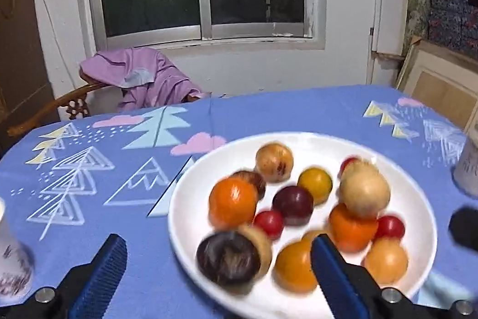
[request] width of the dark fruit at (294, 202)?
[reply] 0.032 m wide.
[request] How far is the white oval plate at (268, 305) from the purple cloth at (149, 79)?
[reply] I'd say 0.912 m.
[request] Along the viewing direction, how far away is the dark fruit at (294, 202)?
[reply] It's about 0.243 m away.
